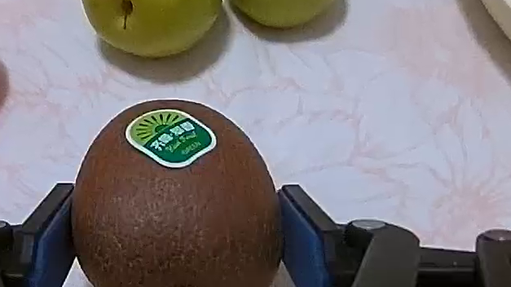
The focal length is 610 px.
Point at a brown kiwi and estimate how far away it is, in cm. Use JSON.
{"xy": [186, 236], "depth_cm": 11.5}
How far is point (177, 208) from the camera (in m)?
0.118
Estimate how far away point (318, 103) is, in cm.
22.6
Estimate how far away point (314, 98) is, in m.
0.229
